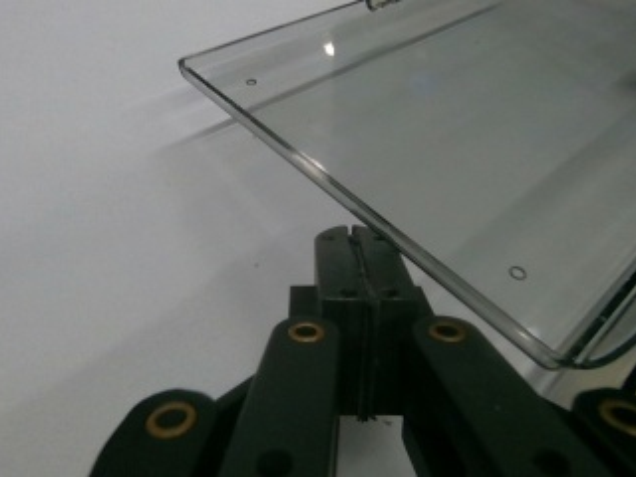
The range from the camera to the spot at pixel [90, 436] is 9.2 centimeters.
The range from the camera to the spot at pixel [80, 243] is 11.7 centimeters.
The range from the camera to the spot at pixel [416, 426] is 7.1 centimeters.
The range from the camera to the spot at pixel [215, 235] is 12.5 centimeters.
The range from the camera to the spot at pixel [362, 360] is 7.6 centimeters.
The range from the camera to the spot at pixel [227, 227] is 12.7 centimeters.
